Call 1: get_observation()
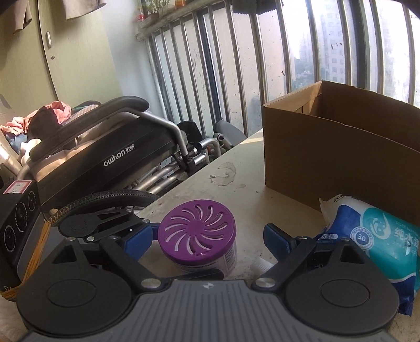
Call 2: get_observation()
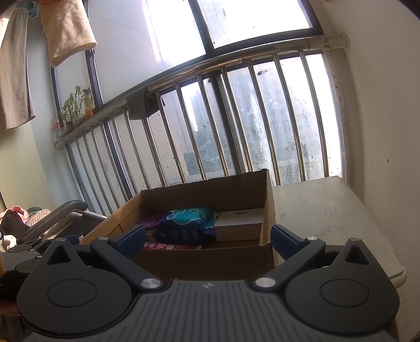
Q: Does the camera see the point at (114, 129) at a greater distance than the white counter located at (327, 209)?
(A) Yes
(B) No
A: (A)
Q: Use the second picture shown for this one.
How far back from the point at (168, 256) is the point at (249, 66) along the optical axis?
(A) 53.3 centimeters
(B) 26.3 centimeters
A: (A)
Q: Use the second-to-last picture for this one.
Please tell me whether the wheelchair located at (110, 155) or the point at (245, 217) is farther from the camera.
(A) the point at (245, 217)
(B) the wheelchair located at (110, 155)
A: (B)
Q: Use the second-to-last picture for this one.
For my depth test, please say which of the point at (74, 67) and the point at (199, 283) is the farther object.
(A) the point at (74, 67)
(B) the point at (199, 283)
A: (A)
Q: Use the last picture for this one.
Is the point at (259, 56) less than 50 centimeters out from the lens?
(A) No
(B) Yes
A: (A)
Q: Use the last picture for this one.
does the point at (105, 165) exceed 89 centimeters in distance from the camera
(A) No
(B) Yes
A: (B)
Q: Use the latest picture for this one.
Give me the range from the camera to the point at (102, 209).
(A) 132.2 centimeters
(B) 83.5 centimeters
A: (A)
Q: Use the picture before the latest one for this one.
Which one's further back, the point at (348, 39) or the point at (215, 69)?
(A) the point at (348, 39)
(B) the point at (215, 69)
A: (B)
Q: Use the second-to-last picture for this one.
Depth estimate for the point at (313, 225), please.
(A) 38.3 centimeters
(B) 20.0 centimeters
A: (B)
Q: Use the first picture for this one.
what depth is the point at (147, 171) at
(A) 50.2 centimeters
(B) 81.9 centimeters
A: (A)
